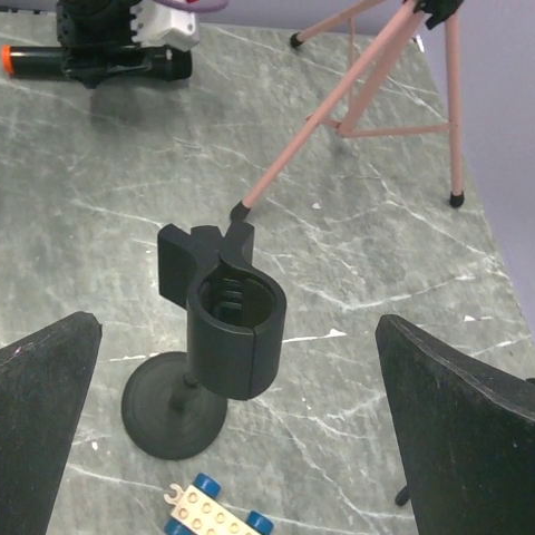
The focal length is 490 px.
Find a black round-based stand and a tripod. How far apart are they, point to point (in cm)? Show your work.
Black round-based stand: pixel (173, 412), depth: about 49.5 cm
Tripod: pixel (383, 41), depth: about 48.9 cm
Difference across the image: about 43.5 cm
Depth difference = 49.5 - 48.9 = 0.6 cm
Total distance = sqrt(difference across the image^2 + depth difference^2) = sqrt(43.5^2 + 0.6^2) = 43.5 cm
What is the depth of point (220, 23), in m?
0.79
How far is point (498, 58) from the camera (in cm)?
70.5
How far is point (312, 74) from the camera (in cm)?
76.0
